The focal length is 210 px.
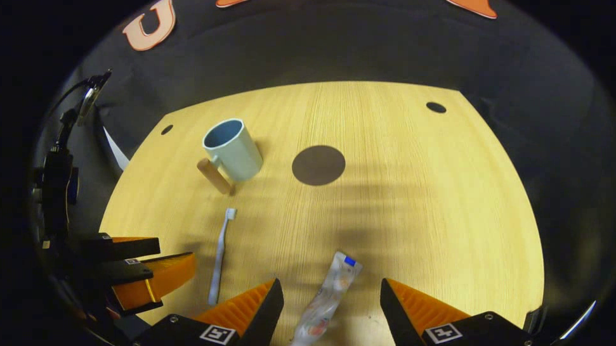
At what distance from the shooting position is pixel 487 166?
0.847ft

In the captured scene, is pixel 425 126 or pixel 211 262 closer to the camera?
pixel 211 262

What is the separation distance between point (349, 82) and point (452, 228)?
0.47 m

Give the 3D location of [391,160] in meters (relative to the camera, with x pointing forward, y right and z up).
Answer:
(0.293, 0.123, 0.025)

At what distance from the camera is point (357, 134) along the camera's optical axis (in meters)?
0.34

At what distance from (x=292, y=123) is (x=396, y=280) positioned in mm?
346

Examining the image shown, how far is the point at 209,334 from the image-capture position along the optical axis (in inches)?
2.13

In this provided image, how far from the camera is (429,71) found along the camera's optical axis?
16.33 inches

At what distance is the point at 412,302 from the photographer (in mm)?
87

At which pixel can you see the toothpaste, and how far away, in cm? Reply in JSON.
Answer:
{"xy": [325, 303], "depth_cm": 16.0}

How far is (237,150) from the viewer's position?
0.876 ft

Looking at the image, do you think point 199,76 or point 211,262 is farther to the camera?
point 199,76

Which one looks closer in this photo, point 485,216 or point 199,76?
point 485,216

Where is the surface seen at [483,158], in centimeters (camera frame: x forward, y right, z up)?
(27.0, 30.0, 4.8)

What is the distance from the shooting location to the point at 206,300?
0.649 ft

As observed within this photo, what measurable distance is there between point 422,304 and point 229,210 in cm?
26.5

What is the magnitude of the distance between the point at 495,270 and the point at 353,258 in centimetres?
19.4

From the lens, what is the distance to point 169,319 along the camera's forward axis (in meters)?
0.06
